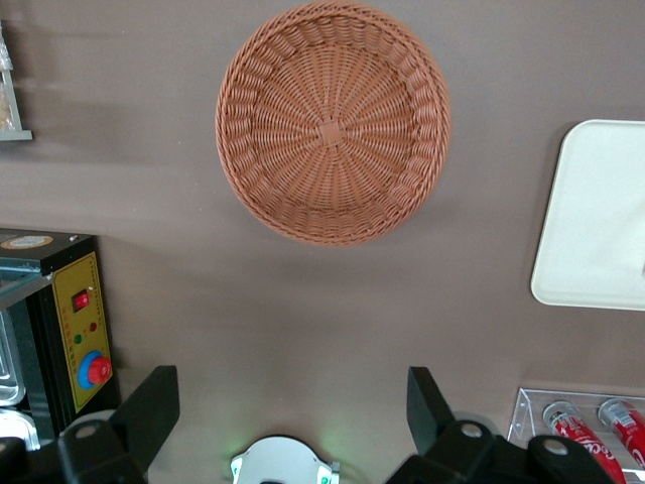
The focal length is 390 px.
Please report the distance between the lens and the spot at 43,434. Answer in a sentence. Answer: The depth at the spot at 43,434 is 58.4 cm.
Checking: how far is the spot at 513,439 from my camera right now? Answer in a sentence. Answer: From where the picture was taken, the spot at 513,439 is about 67.5 cm away.
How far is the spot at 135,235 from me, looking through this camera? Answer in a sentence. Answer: In this image, the depth of the spot at 135,235 is roughly 60.8 cm.
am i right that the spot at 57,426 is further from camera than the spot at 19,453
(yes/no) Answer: Yes.
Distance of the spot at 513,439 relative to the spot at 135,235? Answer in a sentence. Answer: The Euclidean distance from the spot at 135,235 to the spot at 513,439 measures 71.9 cm.
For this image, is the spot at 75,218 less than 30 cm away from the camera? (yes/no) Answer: No.
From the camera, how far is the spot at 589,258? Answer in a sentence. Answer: In this image, the depth of the spot at 589,258 is roughly 56.8 cm.
